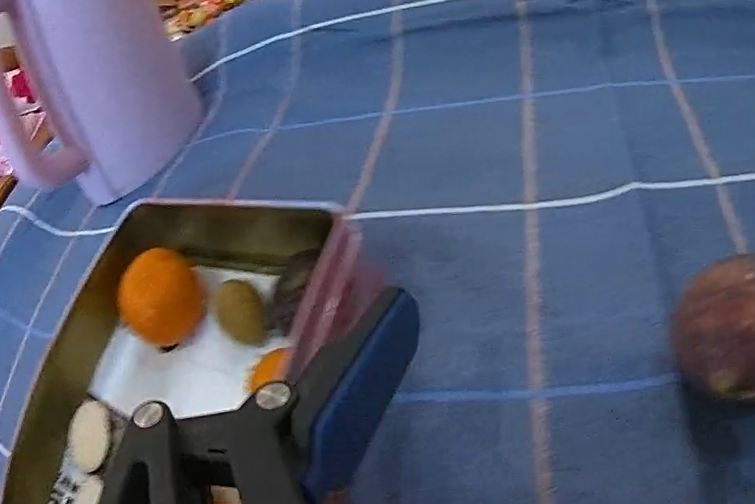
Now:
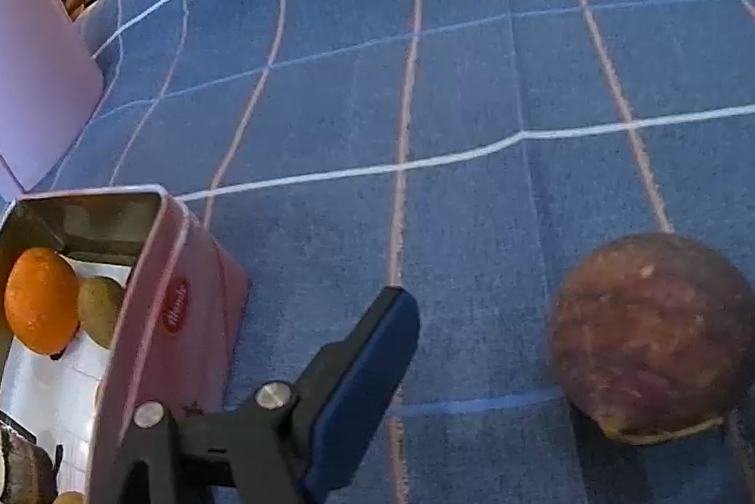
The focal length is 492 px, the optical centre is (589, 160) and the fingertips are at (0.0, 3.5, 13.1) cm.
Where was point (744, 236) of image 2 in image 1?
out of view
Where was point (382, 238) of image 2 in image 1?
[519, 261]
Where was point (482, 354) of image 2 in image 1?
[609, 350]
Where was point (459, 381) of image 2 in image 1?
[591, 370]
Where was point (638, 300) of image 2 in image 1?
[746, 293]
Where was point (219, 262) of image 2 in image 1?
[372, 275]
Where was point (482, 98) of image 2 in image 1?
[595, 154]
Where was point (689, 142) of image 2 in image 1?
out of view
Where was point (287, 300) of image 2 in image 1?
[434, 308]
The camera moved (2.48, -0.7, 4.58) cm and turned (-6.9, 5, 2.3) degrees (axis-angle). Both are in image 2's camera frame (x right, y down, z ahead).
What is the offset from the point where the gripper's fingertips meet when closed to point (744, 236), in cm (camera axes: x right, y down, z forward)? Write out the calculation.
In image 1: out of view, so can't triangulate
Estimated depth ≈ 15.3 cm
Right of the camera ≈ 5.0 cm
Down from the camera ≈ 2.5 cm
Offset = (right, down, depth) − fingertips = (5.0, 2.5, 15.3) − (0.0, 3.5, 13.1) = (5.0, -1.0, 2.2) cm
If I closed now, would that point be between the fingertips? no
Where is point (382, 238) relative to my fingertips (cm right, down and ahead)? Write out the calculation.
In image 1: (519, 261)
Lens distortion: too large to triangulate
Estimated depth ≈ 15.4 cm
Right of the camera ≈ -7.0 cm
Down from the camera ≈ 2.6 cm
Offset = (right, down, depth) − fingertips = (-7.0, 2.6, 15.4) − (0.0, 3.5, 13.1) = (-7.0, -0.9, 2.3) cm
If I closed now, would that point be between the fingertips? no
